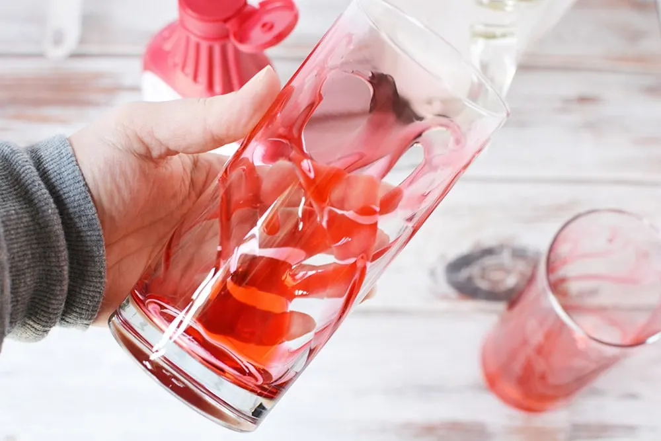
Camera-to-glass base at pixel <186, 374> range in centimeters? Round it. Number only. 37
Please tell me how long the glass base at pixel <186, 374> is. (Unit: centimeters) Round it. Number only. 7
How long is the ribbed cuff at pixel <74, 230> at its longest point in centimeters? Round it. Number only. 8
